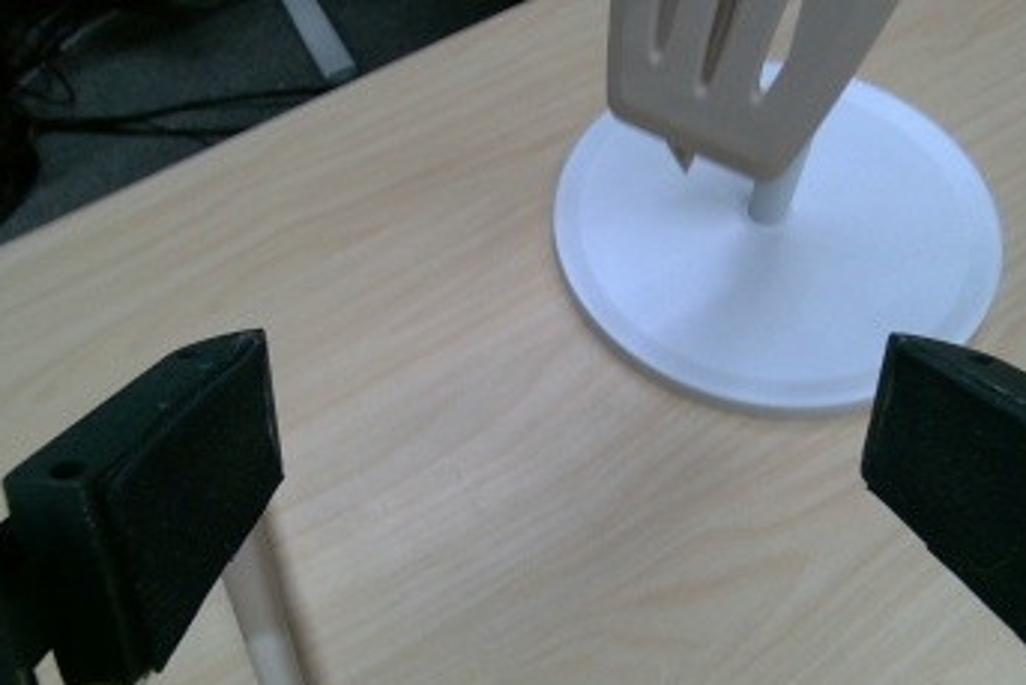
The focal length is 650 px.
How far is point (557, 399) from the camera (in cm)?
29.4
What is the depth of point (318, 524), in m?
0.28
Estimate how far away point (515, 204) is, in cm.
34.7
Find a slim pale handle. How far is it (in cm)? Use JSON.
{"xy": [273, 644], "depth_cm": 25.1}
